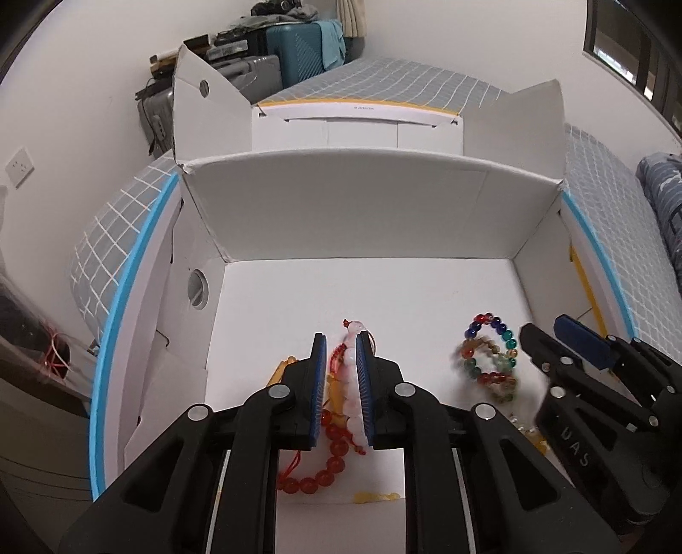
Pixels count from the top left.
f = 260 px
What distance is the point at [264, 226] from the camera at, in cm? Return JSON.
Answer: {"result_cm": 21.5}
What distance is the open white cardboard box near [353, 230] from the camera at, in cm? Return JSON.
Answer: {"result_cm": 22.5}
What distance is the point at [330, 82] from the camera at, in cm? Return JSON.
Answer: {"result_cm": 68.2}
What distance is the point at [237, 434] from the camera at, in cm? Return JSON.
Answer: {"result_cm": 5.6}
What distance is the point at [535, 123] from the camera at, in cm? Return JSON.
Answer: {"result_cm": 18.5}
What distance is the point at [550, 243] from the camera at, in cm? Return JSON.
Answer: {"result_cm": 19.4}
